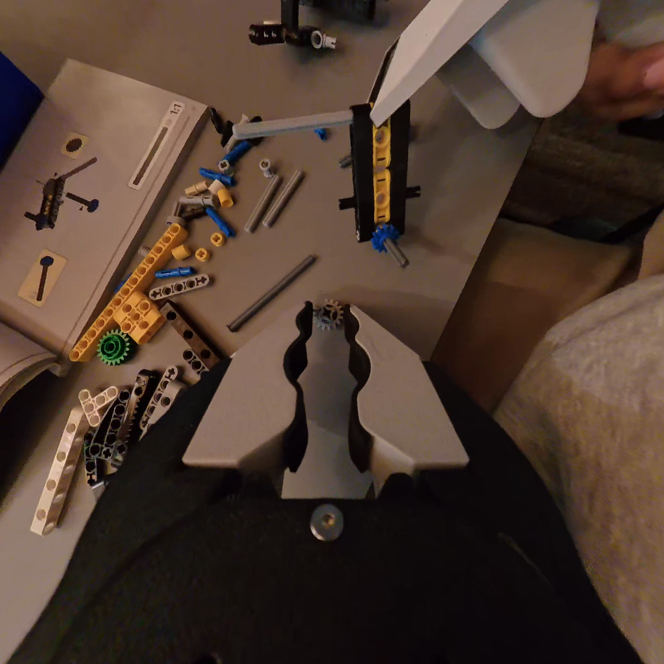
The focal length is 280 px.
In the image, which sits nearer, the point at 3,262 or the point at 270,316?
the point at 270,316

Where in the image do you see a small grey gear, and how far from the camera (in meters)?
(329,315), 0.152 meters

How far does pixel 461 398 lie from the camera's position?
80 mm

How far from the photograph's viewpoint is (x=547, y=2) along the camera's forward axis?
92mm

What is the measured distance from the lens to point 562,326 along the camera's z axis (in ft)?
0.461

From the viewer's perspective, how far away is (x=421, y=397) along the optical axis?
0.266 ft

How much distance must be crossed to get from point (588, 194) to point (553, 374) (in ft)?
3.356

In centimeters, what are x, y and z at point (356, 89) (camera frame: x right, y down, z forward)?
(1.5, -15.3, 17.6)

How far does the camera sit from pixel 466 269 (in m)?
0.151

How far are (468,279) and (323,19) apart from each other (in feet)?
0.654

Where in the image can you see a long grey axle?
(293, 125)

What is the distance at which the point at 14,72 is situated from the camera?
0.189m

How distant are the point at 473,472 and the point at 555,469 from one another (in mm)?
77

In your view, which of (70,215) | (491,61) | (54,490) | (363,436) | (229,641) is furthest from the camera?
(70,215)

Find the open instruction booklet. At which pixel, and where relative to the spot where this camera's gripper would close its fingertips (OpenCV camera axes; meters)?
[108, 144], offset (-0.153, -0.114, 0.038)

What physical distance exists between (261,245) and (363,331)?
9.7 cm

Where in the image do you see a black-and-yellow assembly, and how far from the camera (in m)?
(380, 183), 0.126 m

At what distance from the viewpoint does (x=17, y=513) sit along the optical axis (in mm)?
165

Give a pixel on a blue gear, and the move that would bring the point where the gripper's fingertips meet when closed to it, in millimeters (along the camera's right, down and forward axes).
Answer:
[384,237], offset (25, -31, -19)

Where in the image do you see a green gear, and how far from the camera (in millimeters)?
(114,348), 164 millimeters

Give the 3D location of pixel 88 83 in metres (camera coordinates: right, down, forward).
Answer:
(-0.175, -0.179, 0.200)

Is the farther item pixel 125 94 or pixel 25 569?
pixel 125 94

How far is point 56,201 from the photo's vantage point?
18.9cm
